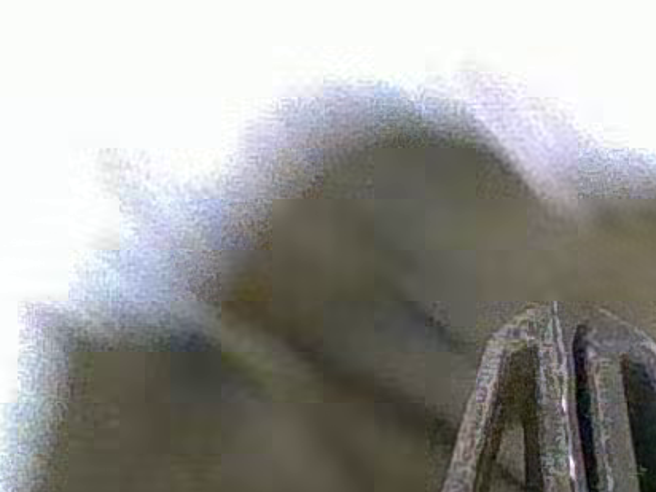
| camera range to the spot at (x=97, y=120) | 16 cm |
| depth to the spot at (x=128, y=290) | 17 cm |
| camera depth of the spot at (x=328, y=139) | 17 cm |
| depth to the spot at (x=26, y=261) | 17 cm |
